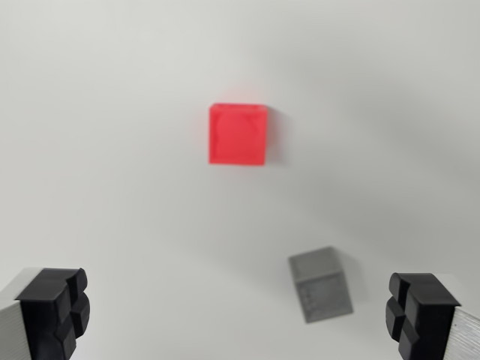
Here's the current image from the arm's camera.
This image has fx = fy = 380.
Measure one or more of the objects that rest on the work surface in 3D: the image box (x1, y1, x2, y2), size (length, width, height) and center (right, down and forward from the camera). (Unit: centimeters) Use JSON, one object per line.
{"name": "gray cube", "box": [289, 247, 353, 322], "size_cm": [5.8, 5.3, 5.4], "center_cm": [9.0, 11.5, 42.8]}

